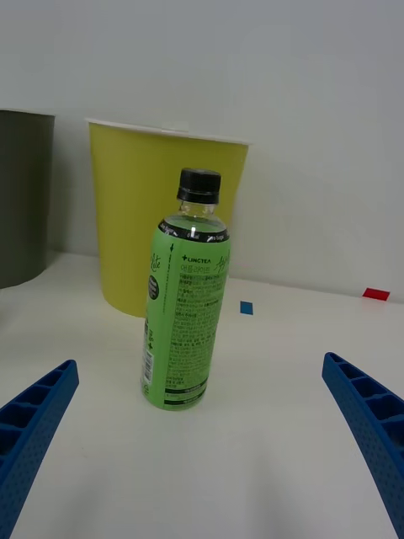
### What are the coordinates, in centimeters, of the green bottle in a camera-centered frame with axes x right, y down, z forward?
(-0.8, -0.8, 23.8)

